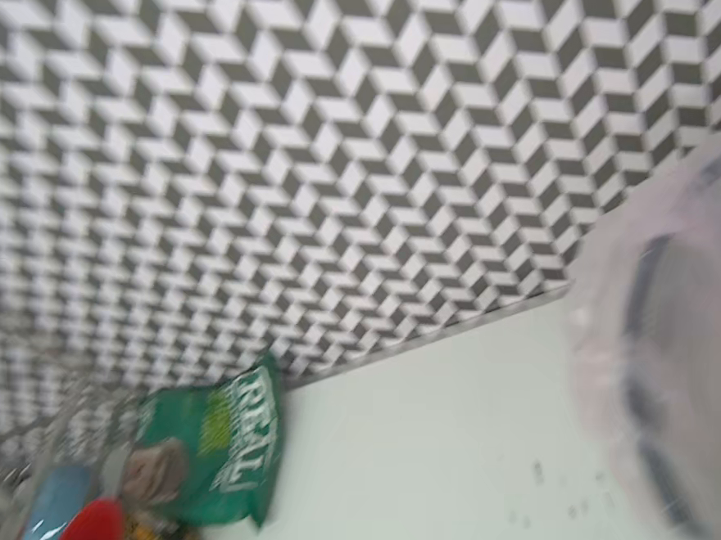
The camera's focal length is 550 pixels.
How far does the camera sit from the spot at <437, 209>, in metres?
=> 0.480 m.
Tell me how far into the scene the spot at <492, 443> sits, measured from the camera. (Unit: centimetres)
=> 50.4 cm.
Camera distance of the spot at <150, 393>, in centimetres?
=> 67.4 cm.
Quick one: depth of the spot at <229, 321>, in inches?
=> 22.9 in.
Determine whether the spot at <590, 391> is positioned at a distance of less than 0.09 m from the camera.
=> No.
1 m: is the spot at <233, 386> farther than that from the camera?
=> No.
